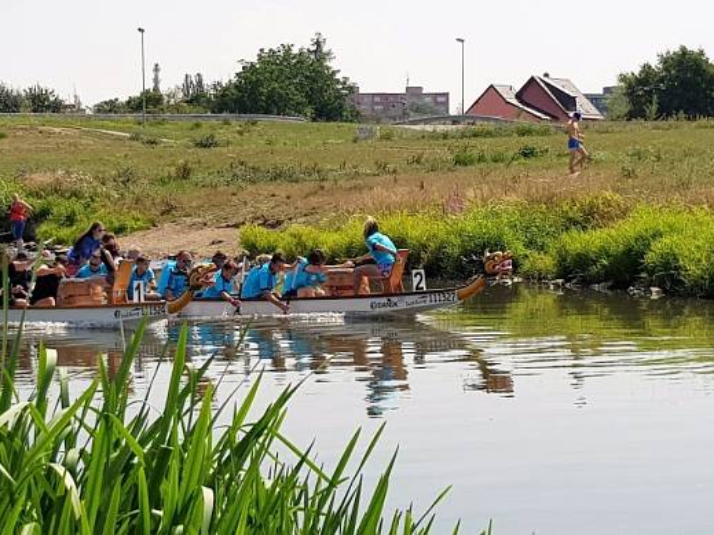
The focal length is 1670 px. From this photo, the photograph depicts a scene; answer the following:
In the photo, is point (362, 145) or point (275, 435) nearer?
point (275, 435)

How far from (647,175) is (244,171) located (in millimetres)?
17503

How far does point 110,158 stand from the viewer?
64619 mm

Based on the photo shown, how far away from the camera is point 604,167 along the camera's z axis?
4481 cm

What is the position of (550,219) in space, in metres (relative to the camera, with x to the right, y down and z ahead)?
(3.82, -0.95, 32.90)

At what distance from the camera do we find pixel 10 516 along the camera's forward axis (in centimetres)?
514

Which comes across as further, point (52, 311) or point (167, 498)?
point (52, 311)

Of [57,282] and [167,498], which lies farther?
[57,282]

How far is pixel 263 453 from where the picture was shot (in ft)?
19.5

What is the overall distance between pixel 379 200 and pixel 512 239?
716 cm

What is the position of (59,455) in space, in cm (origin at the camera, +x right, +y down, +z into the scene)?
(-121, 77, 678)

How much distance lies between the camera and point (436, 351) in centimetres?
2147

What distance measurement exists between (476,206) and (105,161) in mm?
31045

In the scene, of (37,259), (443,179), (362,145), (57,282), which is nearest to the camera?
(37,259)

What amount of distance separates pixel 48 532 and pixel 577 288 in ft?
82.2

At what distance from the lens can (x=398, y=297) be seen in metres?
24.3

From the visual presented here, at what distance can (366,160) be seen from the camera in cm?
5724

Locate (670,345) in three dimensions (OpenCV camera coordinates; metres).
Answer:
(3.99, 1.00, 21.33)

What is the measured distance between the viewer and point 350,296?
24.3m

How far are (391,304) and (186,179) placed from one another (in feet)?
99.8

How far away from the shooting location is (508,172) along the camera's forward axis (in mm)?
45633

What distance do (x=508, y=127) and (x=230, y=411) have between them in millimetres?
59459

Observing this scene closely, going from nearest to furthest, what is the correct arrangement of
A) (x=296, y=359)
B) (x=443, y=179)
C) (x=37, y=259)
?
(x=37, y=259), (x=296, y=359), (x=443, y=179)
